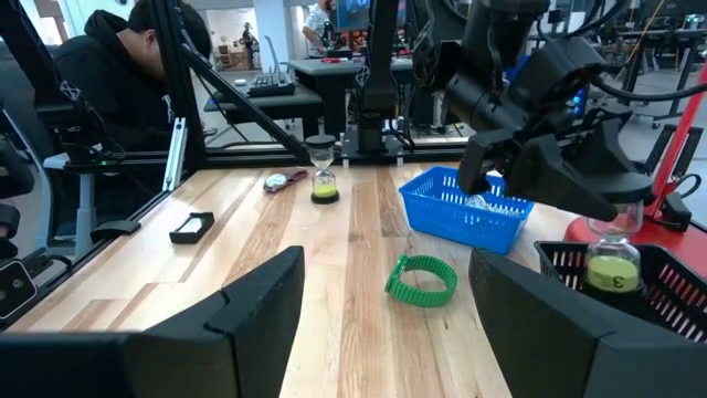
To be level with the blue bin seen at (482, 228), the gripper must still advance 0.284 m.
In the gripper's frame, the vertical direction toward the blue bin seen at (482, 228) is down.
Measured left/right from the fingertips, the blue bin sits 0.138 m to the right.
